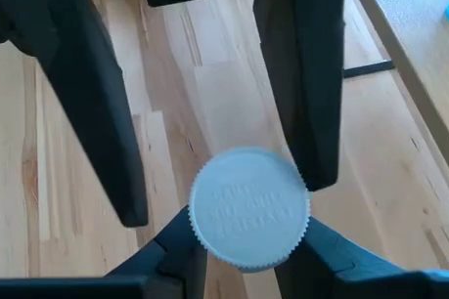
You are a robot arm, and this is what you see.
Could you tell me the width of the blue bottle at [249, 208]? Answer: 2.7 centimeters
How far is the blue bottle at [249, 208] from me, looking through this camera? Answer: 7.0 centimeters
